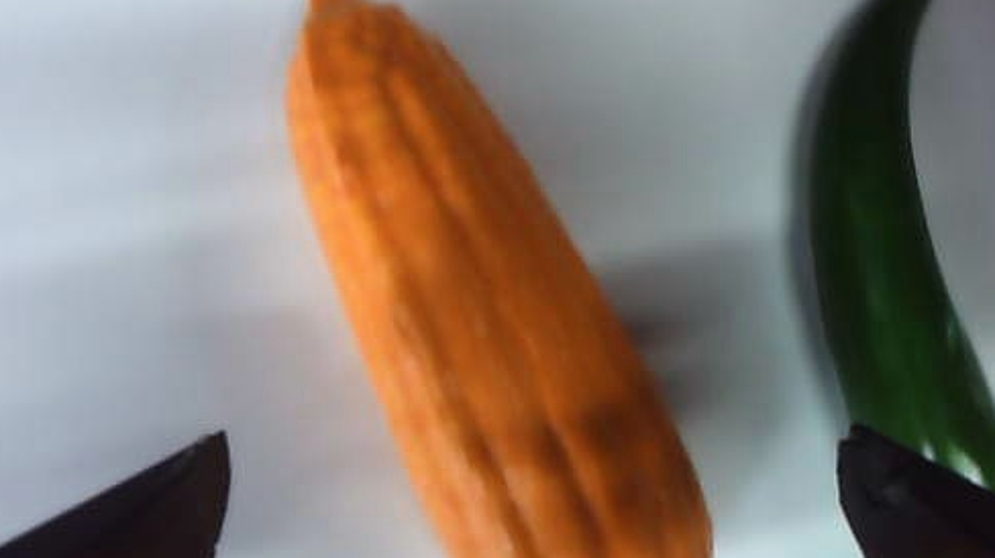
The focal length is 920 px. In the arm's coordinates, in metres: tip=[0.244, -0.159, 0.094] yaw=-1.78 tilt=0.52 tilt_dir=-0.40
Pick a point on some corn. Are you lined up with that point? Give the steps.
Corn: pixel (484, 335)
Going straight down, the gripper lands at: (530, 457)
Offset right in the image ≈ -0.007 m
Offset up in the image ≈ 0.019 m
Image right, in the arm's axes = (cos(yaw), sin(yaw)) = (cos(-1.78), sin(-1.78)) = (-0.208, -0.978)
Image up, in the arm's axes = (-sin(yaw), cos(yaw)) = (0.978, -0.208)
Move = offset right × image right + offset up × image up = -0.007 × (-0.208, -0.978) + 0.019 × (0.978, -0.208) = (0.020, 0.003) m
New position = tip + move = (0.244, -0.159) + (0.020, 0.003) = (0.264, -0.156) m
Distance to move = √(0.020² + 0.003²) = 0.02022 m
Lined up (within 0.02 m)? 0.02022 ≥ 0.02, so no
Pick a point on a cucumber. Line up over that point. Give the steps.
Cucumber: pixel (892, 253)
Going straight down, the gripper lands at: (530, 457)
Offset right in the image ≈ 0.079 m
Offset up in the image ≈ 0.039 m
Image right, in the arm's axes = (cos(yaw), sin(yaw)) = (cos(-1.78), sin(-1.78)) = (-0.208, -0.978)
Image up, in the arm's axes = (-sin(yaw), cos(yaw)) = (0.978, -0.208)
Move = offset right × image right + offset up × image up = 0.079 × (-0.208, -0.978) + 0.039 × (0.978, -0.208) = (0.022, -0.085) m
New position = tip + move = (0.244, -0.159) + (0.022, -0.085) = (0.266, -0.244) m
Distance to move = √(0.022² + (-0.085)²) = 0.088 m
Already lined up (within 0.02 m)? 0.088 ≥ 0.02, so no
